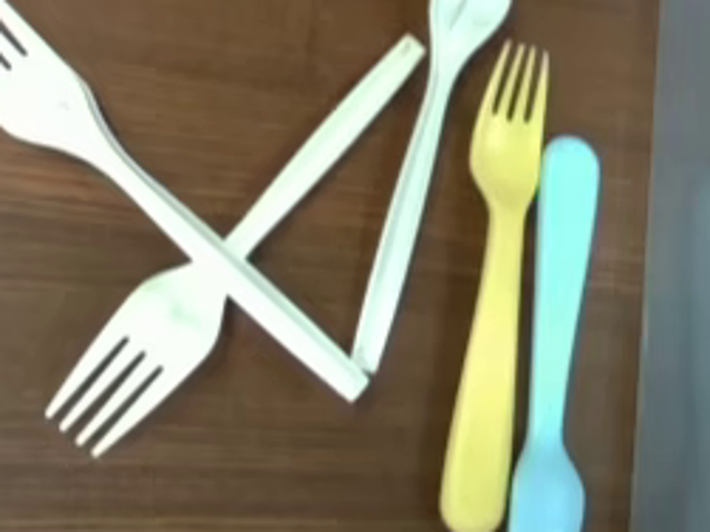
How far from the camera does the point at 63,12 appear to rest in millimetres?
275

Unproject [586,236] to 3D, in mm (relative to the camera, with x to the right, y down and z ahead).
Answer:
(78, -10, 312)

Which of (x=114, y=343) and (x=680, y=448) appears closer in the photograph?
(x=114, y=343)

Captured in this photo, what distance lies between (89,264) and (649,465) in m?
0.193

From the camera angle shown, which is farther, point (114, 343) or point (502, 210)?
point (502, 210)

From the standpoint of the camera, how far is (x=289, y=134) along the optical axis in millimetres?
291

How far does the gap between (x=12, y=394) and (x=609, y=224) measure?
202mm

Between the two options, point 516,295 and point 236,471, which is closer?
point 236,471

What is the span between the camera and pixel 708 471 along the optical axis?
0.289 metres

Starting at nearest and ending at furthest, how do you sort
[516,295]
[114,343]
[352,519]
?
[114,343]
[352,519]
[516,295]

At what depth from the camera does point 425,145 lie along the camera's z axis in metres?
0.300

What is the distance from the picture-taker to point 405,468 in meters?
0.284

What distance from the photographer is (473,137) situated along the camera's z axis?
30.7cm

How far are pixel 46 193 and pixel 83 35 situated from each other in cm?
5.1

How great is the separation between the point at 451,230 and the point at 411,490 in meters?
0.084

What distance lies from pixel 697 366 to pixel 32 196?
21.4cm

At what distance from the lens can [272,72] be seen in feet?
0.960

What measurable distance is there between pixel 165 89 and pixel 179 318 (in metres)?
0.074

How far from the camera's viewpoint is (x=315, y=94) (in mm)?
296

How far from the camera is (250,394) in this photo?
273 mm

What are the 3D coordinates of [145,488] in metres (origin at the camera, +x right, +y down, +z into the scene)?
(-0.059, 0.063, 0.260)

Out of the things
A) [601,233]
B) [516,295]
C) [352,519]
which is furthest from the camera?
[601,233]

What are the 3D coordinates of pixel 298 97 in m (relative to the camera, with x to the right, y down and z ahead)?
(-0.018, -0.054, 0.294)
